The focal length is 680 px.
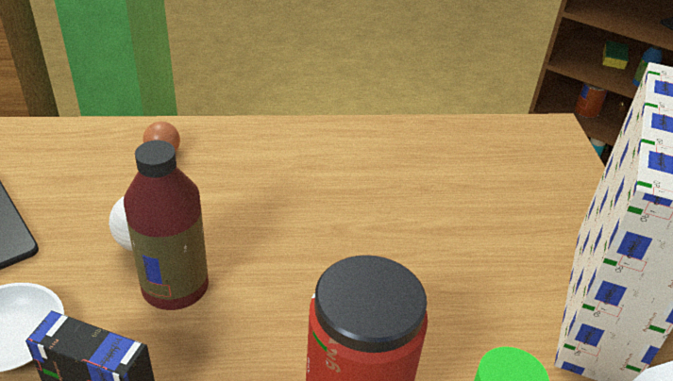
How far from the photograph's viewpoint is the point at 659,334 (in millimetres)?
512

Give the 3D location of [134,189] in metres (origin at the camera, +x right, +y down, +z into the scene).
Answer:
(-0.157, -0.001, 0.528)

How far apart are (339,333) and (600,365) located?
25.3cm

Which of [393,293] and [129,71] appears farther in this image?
[129,71]

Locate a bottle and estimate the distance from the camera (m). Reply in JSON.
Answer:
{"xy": [166, 229], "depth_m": 0.531}

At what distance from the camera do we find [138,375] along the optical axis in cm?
48.3

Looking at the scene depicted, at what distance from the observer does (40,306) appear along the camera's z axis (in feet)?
1.90

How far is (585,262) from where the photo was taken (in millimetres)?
578

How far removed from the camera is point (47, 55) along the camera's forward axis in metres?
2.61

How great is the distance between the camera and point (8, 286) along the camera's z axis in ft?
1.90

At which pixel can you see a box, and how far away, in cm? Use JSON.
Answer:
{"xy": [647, 229], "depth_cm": 46.1}

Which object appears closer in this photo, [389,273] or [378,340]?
[378,340]

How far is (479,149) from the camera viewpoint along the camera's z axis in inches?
31.34

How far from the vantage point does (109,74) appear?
153.3 cm

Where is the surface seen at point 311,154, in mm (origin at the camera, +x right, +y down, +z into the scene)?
(-28, -41, 772)

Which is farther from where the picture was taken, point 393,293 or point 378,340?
point 393,293

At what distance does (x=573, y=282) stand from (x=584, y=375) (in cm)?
8.7

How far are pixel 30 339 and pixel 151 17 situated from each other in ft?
4.62

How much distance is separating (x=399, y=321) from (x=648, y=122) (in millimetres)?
241
